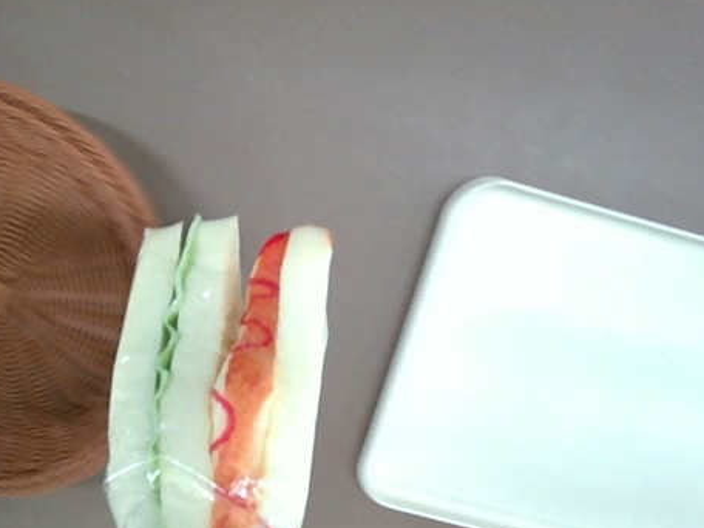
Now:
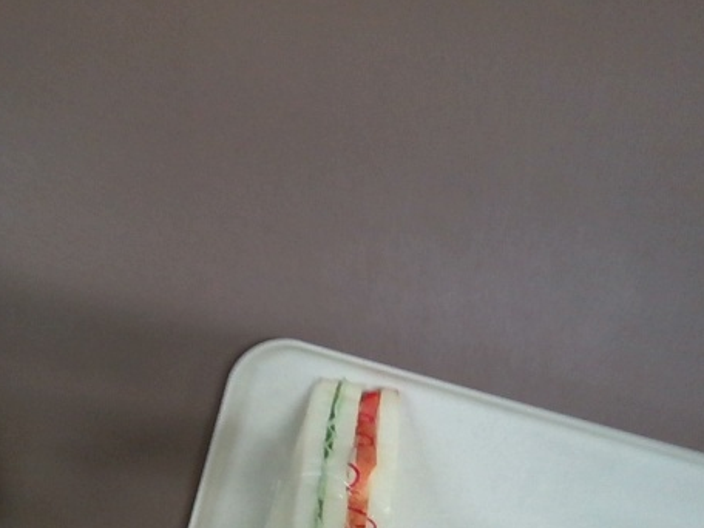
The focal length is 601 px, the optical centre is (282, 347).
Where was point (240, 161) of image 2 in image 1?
[458, 19]
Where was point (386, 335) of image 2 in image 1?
[572, 174]
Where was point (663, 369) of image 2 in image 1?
out of view
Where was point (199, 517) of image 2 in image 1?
[409, 327]
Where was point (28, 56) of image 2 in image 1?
out of view
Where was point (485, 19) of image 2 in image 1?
out of view
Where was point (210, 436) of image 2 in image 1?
[420, 261]
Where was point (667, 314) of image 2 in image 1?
out of view
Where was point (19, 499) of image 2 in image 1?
hidden
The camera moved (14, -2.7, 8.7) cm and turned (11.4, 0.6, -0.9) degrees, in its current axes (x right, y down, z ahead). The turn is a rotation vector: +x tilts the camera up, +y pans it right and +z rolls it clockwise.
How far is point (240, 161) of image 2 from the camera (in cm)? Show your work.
Match in image 1: (458, 19)
Lens distortion: small
With the camera's turn undone = (458, 19) rotated by (-11.4, -0.6, 0.9) degrees = (441, 164)
Disparity in x = 441 − 240 = 201 px
Pixels from centre = 441 − 282 = 159 px
Depth = (focal length × move right − pixels from centre × move ahead) ÷ disparity = (601 × 14 − 159 × 8.7) ÷ 201 = (8414 − 1383.3) ÷ 201 = 7030.7 ÷ 201 = 35.0 cm
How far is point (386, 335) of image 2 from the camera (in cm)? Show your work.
Match in image 1: (572, 174)
Lens distortion: small
With the camera's turn undone = (572, 174) rotated by (-11.4, -0.6, 0.9) degrees = (556, 303)
Disparity in x = 556 − 386 = 170 px
Pixels from centre = 556 − 282 = 274 px
Depth = (focal length × move right − pixels from centre × move ahead) ÷ disparity = (601 × 14 − 274 × 8.7) ÷ 170 = (8414 − 2383.8) ÷ 170 = 6030.2 ÷ 170 = 35.5 cm
